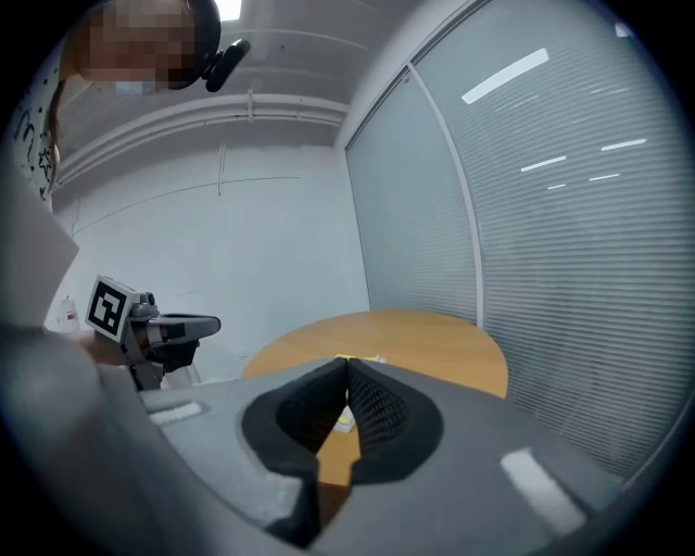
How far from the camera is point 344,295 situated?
1804 mm

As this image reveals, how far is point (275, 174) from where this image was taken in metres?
1.577

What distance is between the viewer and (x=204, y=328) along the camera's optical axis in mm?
196

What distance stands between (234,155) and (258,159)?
314 millimetres

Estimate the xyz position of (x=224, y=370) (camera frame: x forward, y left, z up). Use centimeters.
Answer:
(136.4, 133.3, -99.7)

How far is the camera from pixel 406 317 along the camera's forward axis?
884 mm

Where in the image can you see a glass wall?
(543, 240)

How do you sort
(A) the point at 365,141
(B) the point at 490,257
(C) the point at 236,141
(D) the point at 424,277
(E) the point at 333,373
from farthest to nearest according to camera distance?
1. (C) the point at 236,141
2. (A) the point at 365,141
3. (D) the point at 424,277
4. (B) the point at 490,257
5. (E) the point at 333,373

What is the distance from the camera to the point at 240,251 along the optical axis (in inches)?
57.55

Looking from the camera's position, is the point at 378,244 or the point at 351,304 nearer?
the point at 378,244

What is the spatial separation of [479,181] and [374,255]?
3.317 feet

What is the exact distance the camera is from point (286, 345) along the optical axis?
0.740 m

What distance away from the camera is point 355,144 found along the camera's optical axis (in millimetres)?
1404

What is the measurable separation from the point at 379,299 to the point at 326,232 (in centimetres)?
90.9

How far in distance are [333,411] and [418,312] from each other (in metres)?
0.961

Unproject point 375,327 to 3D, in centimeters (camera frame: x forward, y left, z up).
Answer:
(82.6, -13.5, -25.9)

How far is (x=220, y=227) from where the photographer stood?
4.558ft

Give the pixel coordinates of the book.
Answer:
[344,422]

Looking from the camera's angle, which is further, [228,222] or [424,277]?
[228,222]
